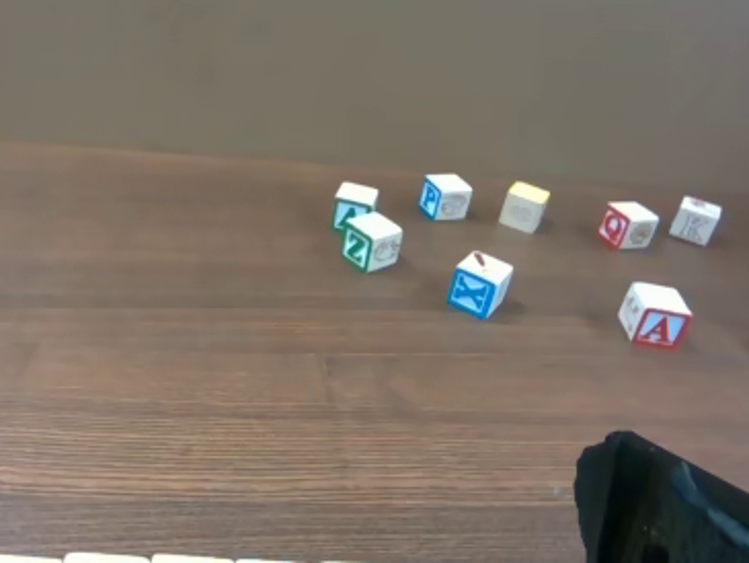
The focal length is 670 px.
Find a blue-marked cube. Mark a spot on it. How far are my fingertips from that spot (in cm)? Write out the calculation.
Where the fingertips would meet: pixel (269, 468), depth ~ 9.5 cm
Blue-marked cube: pixel (483, 278), depth ~ 43.0 cm
Forward = object depth - fingertip depth = 43.0 - 9.5 = 33.5 cm
Right of the fingertips ~ 13.5 cm
Down from the fingertips ~ -0.4 cm
Total distance = sqrt(forward**2 + right**2 + down**2) = sqrt(33.5**2 + 13.5**2 + (-0.4)**2) = 36.1 cm
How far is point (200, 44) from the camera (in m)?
0.568
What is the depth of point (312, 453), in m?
0.324
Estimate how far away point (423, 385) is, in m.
0.376
